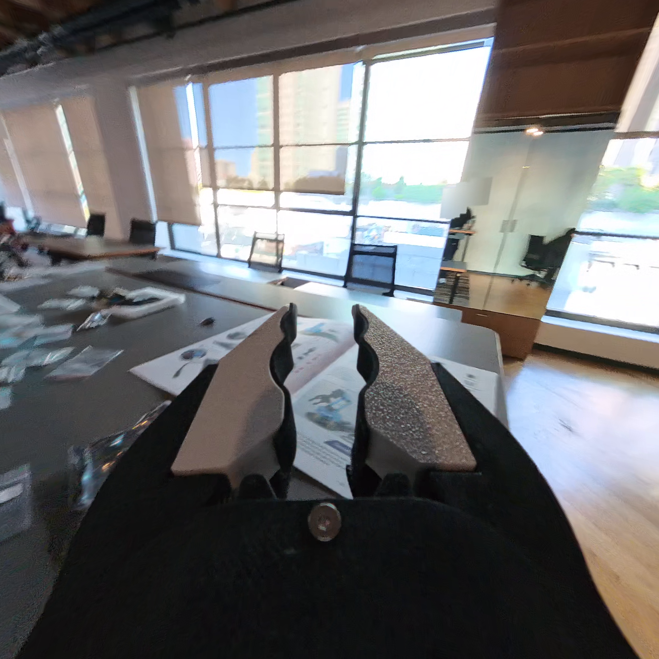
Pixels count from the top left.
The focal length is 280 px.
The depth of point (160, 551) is 0.047 metres.
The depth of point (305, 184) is 3.727 metres.
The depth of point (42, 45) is 3.561 metres.
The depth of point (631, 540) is 1.176 metres.
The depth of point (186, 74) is 3.758 metres.
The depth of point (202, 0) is 2.845 metres.
